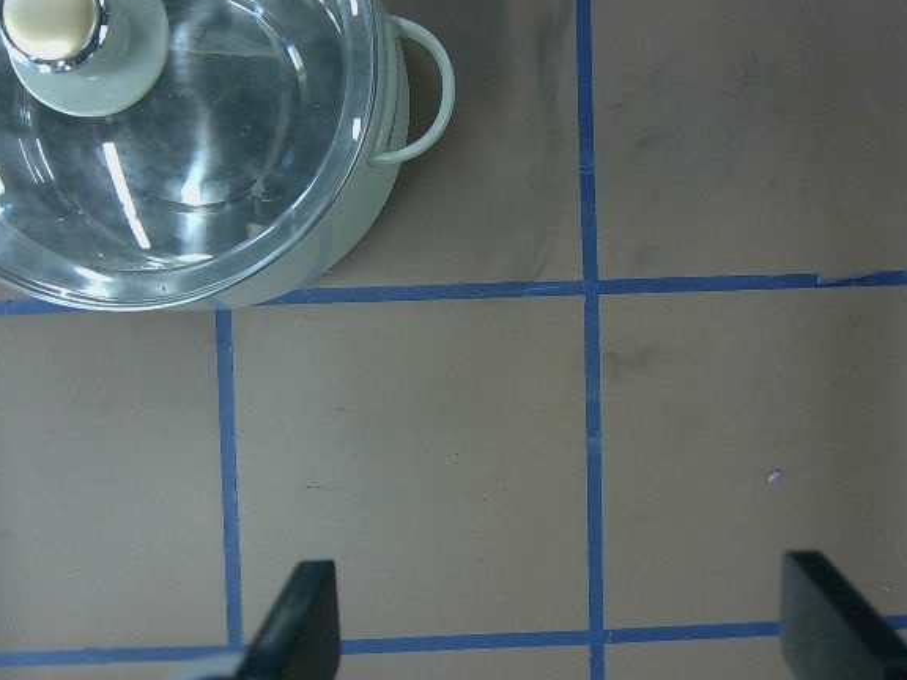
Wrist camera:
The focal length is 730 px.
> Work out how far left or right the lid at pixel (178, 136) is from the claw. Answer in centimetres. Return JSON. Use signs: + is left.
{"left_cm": 17.9}
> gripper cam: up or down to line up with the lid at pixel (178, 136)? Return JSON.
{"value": "up"}
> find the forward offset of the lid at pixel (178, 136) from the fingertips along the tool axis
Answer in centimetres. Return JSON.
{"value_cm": 22.9}
